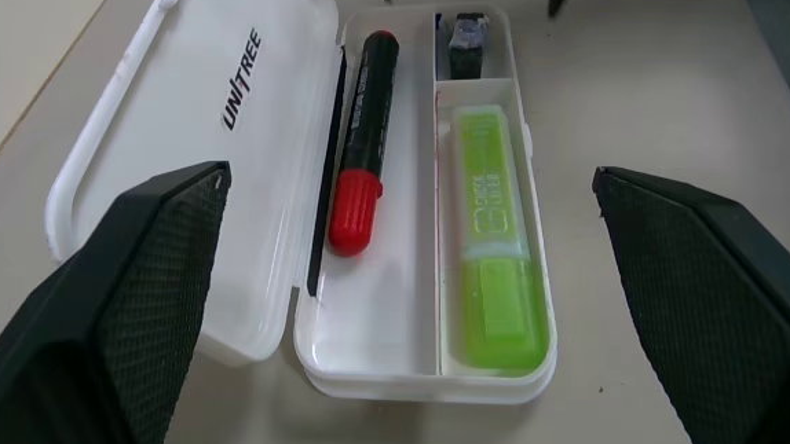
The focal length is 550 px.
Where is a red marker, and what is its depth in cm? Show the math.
Pixel: (362, 138)
Endpoints: (345, 139), (384, 148)
Apparent size = √((384 − 345)² + (148 − 139)²) = 40 px
Real size ≈ 1.7 cm
Depth = focal length × real size ÷ apparent size = 550 × 1.7 ÷ 40 = 23.4 cm
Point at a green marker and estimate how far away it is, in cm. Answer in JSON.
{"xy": [492, 219], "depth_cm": 20.7}
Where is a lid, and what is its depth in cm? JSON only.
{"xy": [201, 103], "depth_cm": 17.6}
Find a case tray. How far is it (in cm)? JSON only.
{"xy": [423, 366], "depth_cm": 17.6}
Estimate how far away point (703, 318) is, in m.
0.07
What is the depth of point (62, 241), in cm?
11.8
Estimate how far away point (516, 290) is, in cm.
18.7
